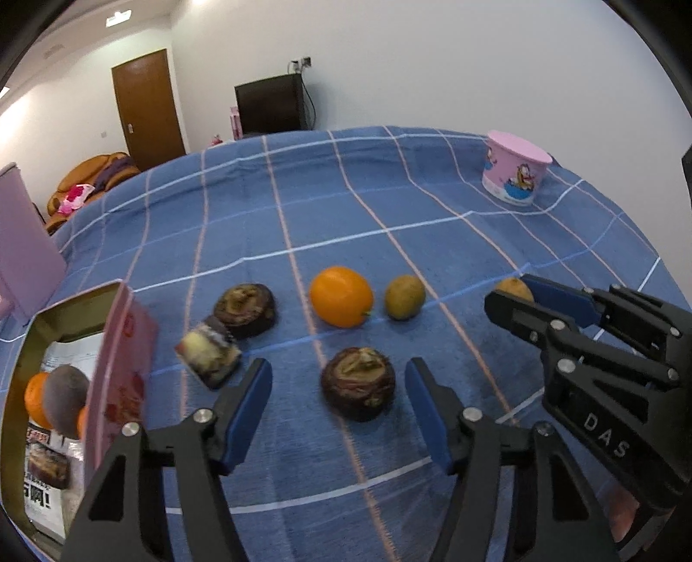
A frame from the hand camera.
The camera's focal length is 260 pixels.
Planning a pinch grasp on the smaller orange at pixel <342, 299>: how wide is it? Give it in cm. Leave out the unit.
3.8

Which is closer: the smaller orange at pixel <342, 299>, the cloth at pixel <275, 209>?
smaller orange

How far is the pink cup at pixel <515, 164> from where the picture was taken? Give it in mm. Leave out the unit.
252

